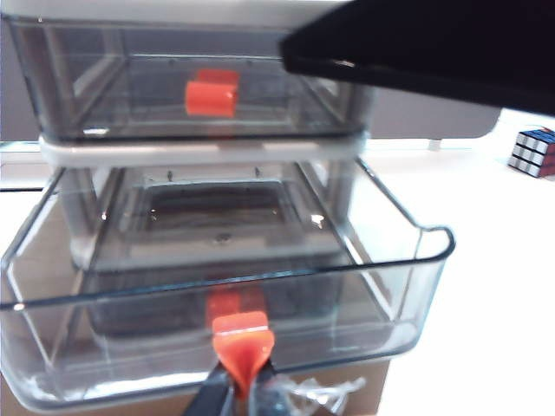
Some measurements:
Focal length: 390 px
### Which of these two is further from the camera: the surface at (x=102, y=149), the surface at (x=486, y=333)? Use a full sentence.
Between the surface at (x=102, y=149) and the surface at (x=486, y=333), the one lying at greater depth is the surface at (x=486, y=333).

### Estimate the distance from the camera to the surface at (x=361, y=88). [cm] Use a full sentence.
The surface at (x=361, y=88) appears at a camera distance of 15.8 cm.

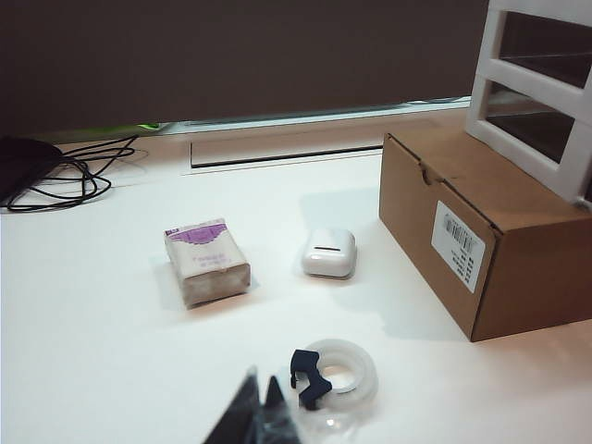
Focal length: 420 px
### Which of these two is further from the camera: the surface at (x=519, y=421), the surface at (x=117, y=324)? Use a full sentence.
Between the surface at (x=519, y=421) and the surface at (x=117, y=324), the one lying at greater depth is the surface at (x=117, y=324).

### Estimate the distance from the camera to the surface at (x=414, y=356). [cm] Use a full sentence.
The surface at (x=414, y=356) appears at a camera distance of 27.7 cm.

